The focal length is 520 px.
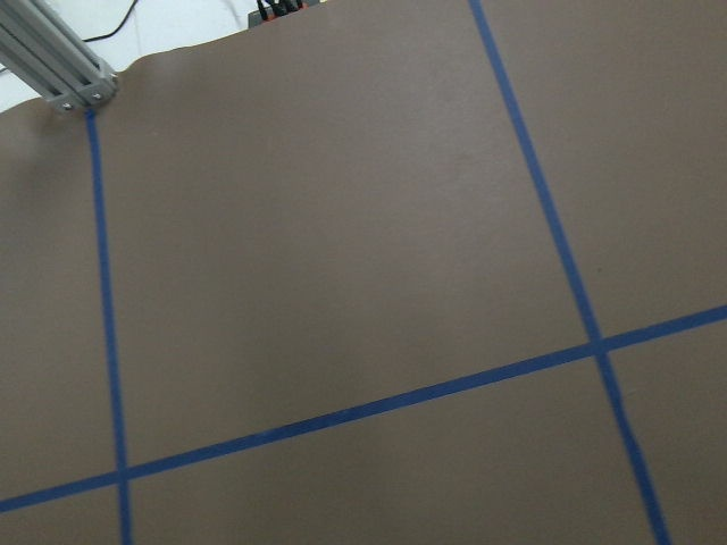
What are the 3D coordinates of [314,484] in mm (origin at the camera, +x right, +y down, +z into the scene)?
(-38, 164, 401)

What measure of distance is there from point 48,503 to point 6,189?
301 millimetres

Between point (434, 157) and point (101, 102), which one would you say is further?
point (101, 102)

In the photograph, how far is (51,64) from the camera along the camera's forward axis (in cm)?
48.9

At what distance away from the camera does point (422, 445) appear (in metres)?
0.40

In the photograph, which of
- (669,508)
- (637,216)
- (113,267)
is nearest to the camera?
(669,508)

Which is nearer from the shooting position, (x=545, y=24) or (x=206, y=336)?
(x=206, y=336)

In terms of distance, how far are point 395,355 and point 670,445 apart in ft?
0.69

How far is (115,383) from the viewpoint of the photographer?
1.458 ft

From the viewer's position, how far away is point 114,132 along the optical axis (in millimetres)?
516

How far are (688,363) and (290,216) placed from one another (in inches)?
13.34

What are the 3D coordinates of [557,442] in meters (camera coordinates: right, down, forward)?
(0.143, 0.127, 0.388)

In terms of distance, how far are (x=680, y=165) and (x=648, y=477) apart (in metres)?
0.25

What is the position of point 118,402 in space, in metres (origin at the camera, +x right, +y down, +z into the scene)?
(-0.206, 0.111, 0.439)

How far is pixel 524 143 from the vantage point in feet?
1.50

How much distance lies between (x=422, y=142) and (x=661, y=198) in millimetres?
204

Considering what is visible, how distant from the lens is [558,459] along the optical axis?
0.38 m

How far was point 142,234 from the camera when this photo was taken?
48.0 cm

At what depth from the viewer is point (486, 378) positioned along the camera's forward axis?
407mm

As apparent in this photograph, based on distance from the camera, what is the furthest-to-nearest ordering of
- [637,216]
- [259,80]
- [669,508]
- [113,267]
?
[259,80] > [113,267] > [637,216] > [669,508]

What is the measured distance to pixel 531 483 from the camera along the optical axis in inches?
15.04

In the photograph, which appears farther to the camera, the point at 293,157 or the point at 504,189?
the point at 293,157

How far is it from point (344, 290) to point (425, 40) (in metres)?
0.25
